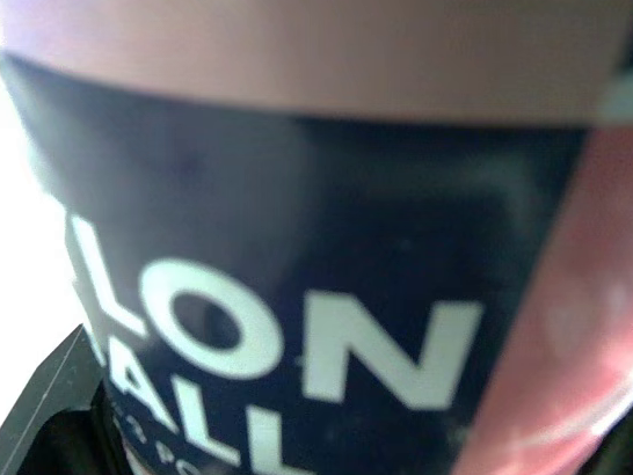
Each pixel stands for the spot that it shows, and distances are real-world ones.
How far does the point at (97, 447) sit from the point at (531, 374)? About 5.7 centimeters
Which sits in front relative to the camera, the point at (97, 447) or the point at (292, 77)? The point at (292, 77)
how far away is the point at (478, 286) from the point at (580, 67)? About 1.7 centimeters
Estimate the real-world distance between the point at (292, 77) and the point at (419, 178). About 1.1 centimeters
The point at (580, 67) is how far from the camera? About 3.0 centimeters
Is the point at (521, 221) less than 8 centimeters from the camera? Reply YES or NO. YES
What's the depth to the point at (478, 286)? About 3.7 centimeters
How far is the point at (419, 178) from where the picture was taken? About 3.2 centimeters
